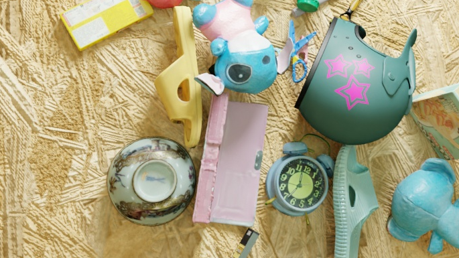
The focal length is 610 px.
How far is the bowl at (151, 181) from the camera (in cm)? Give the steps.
Edges: (106, 181), (197, 181)
Actual size ≈ 15.7 cm
Size in pixels = 197 - 106 = 91 px
Depth = focal length · actual size / size in pixels = 610 · 15.7 / 91 = 105.2 cm
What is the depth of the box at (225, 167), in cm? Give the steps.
Edges: (228, 92), (209, 222)
Actual size ≈ 23.8 cm
Size in pixels = √((228 - 209)² + (222 - 92)²) = 131 px
Depth = focal length · actual size / size in pixels = 610 · 23.8 / 131 = 110.8 cm
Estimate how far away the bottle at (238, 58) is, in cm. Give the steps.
Edges: (209, 69), (268, 69)
Actual size ≈ 11.4 cm
Size in pixels = 268 - 209 = 59 px
Depth = focal length · actual size / size in pixels = 610 · 11.4 / 59 = 117.9 cm
